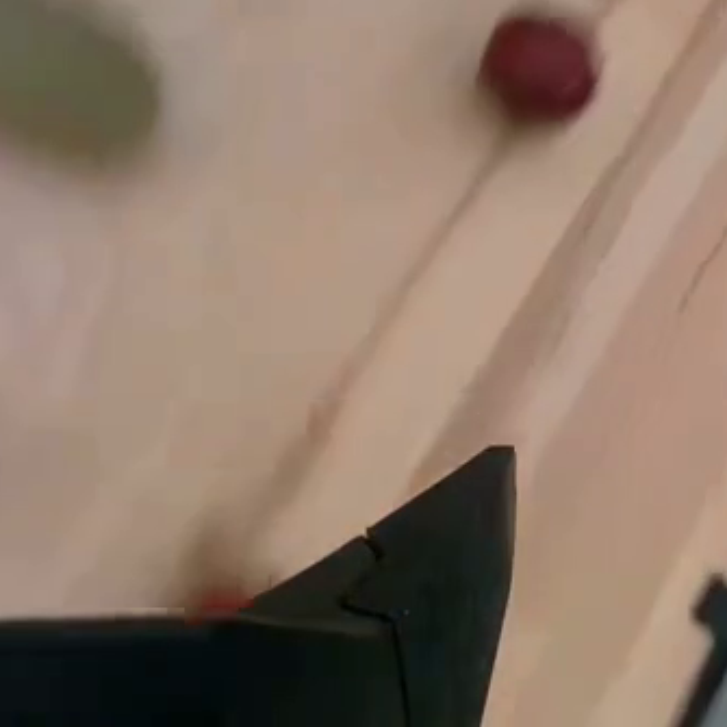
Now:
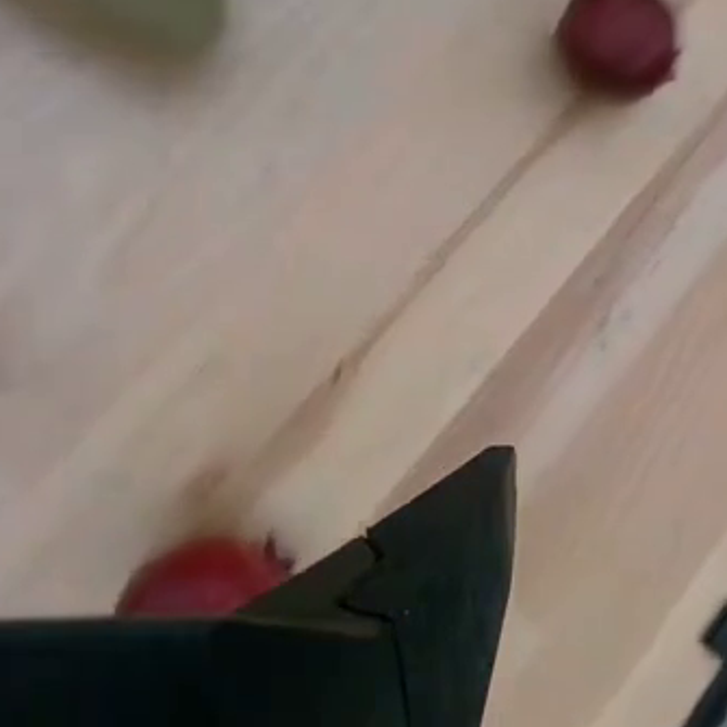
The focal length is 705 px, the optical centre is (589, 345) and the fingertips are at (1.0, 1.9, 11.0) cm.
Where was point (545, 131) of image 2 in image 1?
[483, 163]
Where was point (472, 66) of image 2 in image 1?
[403, 114]
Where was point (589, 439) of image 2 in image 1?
[566, 439]
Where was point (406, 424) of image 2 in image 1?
[392, 449]
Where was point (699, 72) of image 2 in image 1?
[623, 82]
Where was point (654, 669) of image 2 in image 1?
[652, 650]
